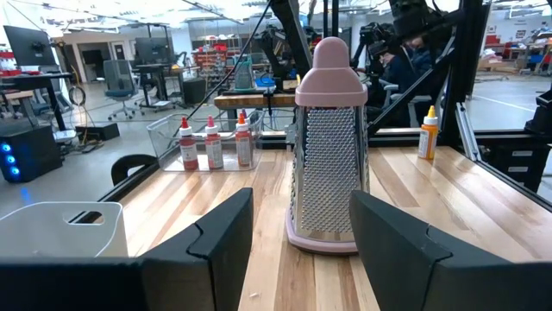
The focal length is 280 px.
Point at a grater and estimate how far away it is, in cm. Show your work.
Pixel: (328, 148)
Opposite edges: (323, 253), (338, 38)
Apparent size = sqrt((338 - 323)**2 + (253 - 38)**2) = 216 px
Actual size ~ 25.4 cm
Distance from the camera = focal length * actual size / apparent size = 280 * 25.4 / 216 = 32.9 cm
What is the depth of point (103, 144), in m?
3.50
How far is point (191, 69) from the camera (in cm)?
425.2
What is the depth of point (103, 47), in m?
4.23
